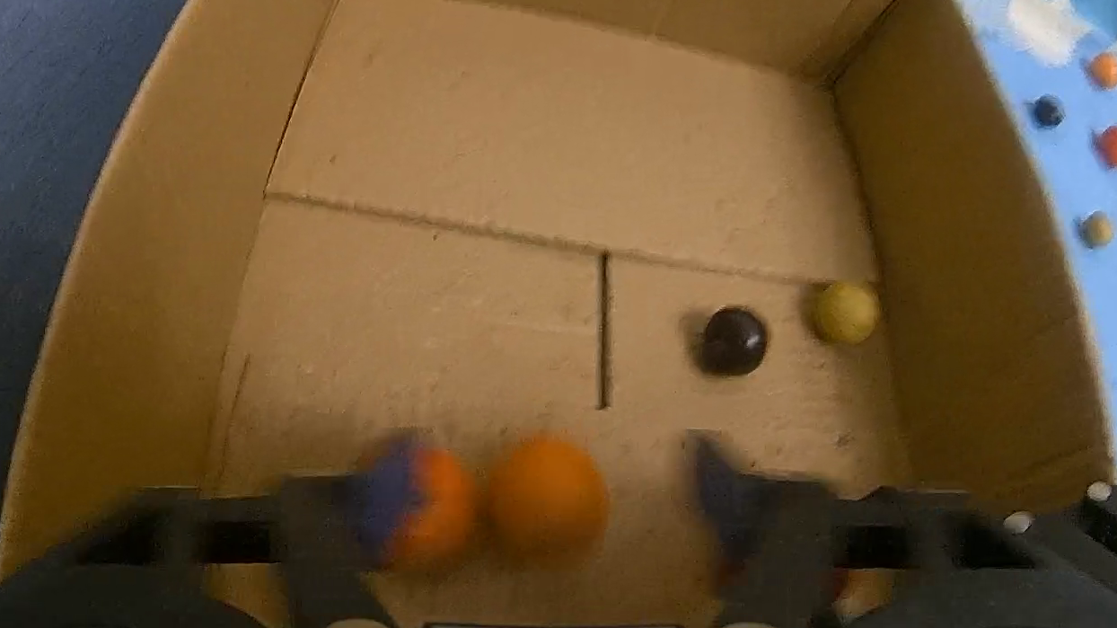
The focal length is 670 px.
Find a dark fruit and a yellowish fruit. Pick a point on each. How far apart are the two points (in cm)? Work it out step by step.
Dark fruit: at (733, 343), depth ≈ 23.4 cm
Yellowish fruit: at (842, 310), depth ≈ 25.1 cm
Difference across the image ≈ 5.2 cm
Depth difference = 25.1 - 23.4 = 1.7 cm
Straight-line distance = √(difference across the image² + depth difference²) = √(5.2² + 1.7²) = 5.5 cm
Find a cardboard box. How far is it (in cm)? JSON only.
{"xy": [503, 100], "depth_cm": 28.0}
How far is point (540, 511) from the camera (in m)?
0.17
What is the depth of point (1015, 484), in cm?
18.4
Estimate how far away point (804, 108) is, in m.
0.32
